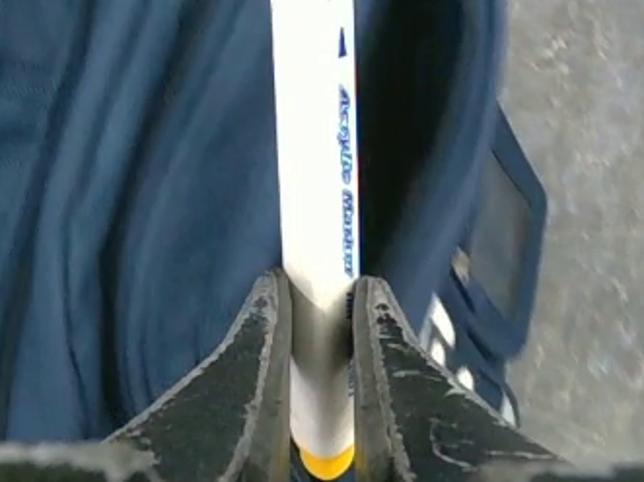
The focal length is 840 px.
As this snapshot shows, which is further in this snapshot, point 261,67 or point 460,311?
point 460,311

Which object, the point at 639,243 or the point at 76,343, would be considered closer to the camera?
the point at 76,343

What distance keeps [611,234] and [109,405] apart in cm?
45.0

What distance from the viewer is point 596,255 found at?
0.571 metres

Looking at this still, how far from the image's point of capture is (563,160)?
1.997 feet

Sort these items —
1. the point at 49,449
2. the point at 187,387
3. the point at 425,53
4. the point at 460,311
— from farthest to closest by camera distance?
1. the point at 460,311
2. the point at 425,53
3. the point at 187,387
4. the point at 49,449

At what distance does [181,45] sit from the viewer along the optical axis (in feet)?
0.659

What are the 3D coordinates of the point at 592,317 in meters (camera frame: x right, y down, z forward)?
(0.178, 0.050, 0.552)

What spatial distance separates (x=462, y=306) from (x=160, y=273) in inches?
10.19

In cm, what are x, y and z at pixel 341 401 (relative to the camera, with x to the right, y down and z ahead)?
(0.2, 1.7, 9.1)

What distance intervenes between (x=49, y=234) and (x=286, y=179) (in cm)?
8.1

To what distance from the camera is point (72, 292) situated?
191mm

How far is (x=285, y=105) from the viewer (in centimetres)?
13.0

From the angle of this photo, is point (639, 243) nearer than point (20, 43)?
No

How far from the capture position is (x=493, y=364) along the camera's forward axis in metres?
0.483

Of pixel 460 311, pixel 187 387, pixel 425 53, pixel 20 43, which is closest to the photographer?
pixel 187 387

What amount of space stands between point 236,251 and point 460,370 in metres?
0.232

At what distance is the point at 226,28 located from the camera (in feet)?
0.669

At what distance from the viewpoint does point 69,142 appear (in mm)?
188

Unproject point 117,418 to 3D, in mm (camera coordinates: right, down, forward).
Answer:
(-49, 43, 206)

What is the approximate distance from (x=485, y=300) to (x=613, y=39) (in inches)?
11.88

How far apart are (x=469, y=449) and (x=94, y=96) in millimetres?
136

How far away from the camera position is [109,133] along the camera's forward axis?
0.613ft
